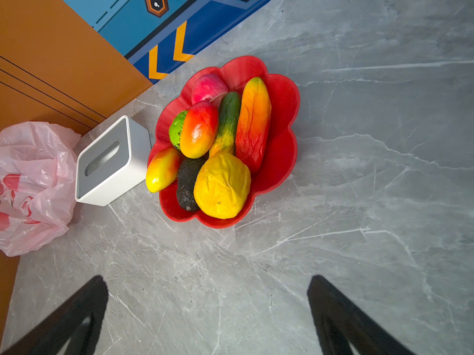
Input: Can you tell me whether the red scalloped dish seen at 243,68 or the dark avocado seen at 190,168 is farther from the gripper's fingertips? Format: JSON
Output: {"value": "red scalloped dish"}
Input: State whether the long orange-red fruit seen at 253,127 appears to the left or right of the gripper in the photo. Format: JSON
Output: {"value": "right"}
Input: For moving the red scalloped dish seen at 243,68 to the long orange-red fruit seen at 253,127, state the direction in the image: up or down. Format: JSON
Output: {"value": "down"}
